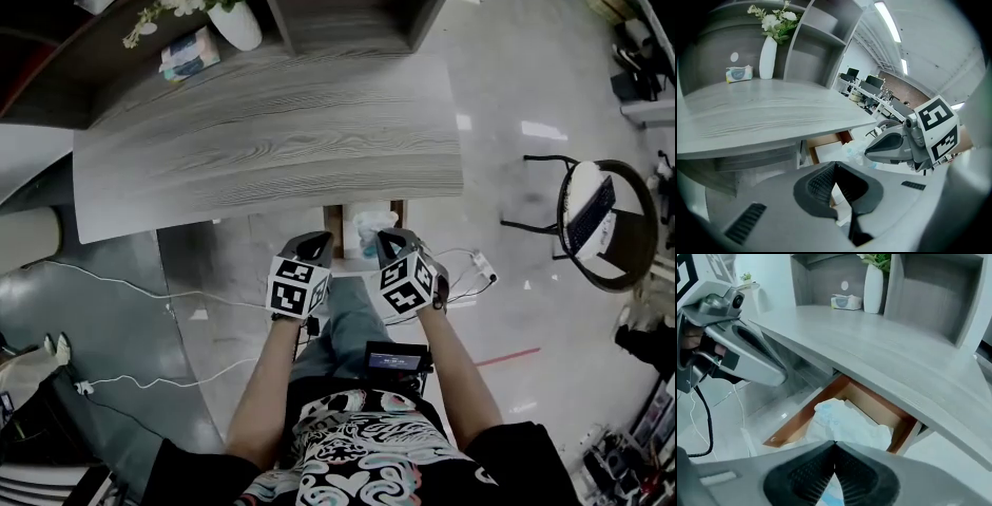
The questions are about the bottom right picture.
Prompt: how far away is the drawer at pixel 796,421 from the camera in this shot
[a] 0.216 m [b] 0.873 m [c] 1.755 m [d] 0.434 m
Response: a

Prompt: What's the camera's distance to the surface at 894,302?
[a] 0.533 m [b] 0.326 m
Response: b

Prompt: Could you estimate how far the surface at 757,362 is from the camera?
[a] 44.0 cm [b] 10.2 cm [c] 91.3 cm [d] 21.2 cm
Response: b

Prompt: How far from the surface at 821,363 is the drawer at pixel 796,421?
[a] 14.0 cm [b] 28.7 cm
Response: a

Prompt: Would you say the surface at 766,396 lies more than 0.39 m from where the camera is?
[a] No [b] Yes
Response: b

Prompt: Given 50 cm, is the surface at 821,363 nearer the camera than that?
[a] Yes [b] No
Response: a

